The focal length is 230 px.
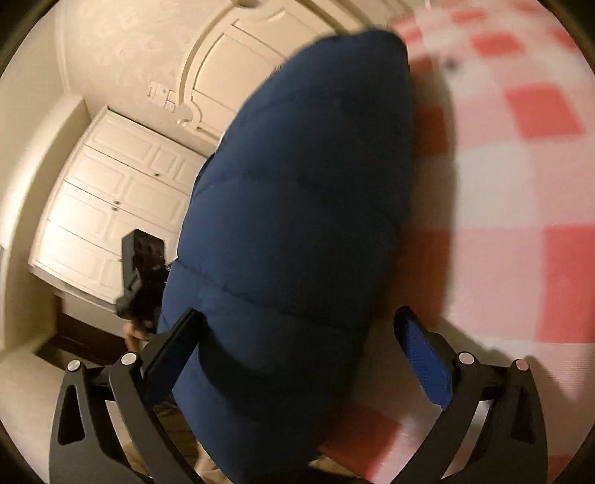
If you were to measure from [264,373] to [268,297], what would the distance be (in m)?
0.033

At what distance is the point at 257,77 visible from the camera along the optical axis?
1.071 m

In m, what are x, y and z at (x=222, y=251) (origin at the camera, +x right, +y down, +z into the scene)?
(-0.033, 0.002, 0.096)

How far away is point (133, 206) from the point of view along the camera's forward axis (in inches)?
66.90

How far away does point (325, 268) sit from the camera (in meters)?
0.091

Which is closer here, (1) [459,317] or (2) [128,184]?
(1) [459,317]

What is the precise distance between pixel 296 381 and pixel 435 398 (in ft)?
0.192

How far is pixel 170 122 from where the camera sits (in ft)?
5.329

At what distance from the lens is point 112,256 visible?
5.198 ft

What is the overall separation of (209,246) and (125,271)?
26.6cm

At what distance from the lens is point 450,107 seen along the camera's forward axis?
10.5 cm

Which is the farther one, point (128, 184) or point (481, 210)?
point (128, 184)

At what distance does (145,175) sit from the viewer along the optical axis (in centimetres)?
174.7

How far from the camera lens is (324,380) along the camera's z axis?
0.095 metres

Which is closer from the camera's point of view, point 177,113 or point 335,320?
point 335,320

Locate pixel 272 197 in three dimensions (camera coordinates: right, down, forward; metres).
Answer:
(-0.011, -0.020, 0.092)

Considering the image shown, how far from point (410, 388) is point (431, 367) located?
4.1cm
